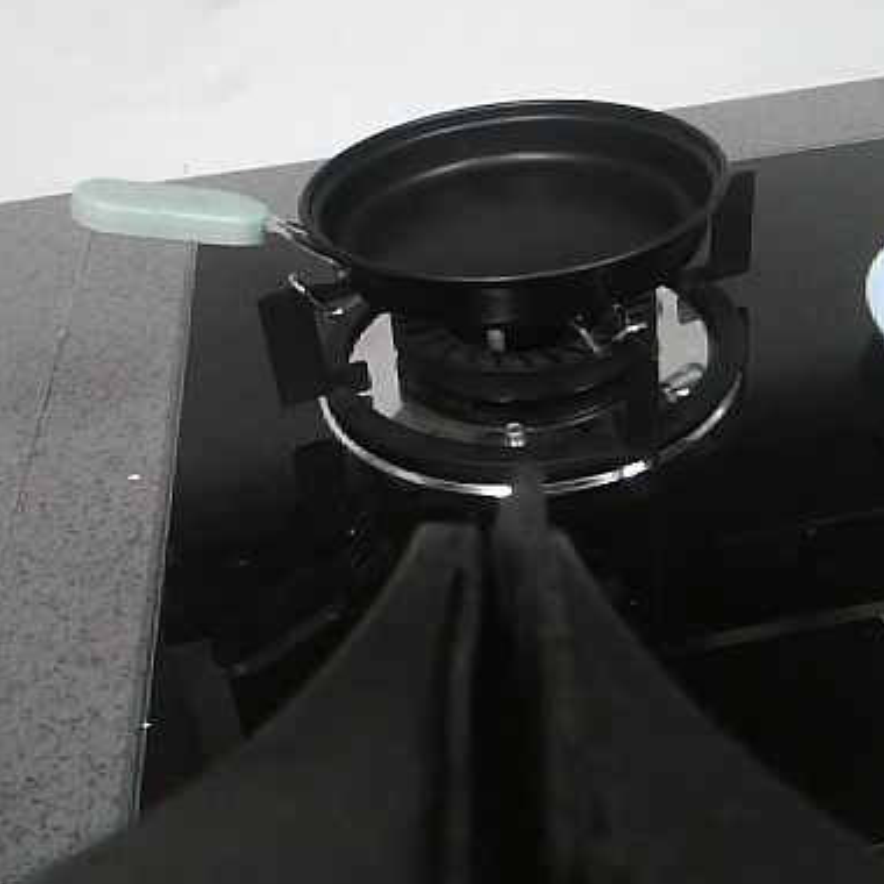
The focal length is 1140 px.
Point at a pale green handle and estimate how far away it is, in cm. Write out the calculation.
Pixel: (177, 212)
Edge pixels: (70, 200), (269, 223)
Span in the image = √((269 - 70)² + (223 - 200)²) = 200 px
Physical span ≈ 6.4 cm
Depth = focal length × physical span / span in the image = 1140 × 6.4 / 200 = 36.5 cm
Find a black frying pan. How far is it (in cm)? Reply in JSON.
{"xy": [524, 212], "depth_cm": 48.4}
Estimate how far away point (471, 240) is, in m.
0.467
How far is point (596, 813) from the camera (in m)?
0.067
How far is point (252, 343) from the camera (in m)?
0.526
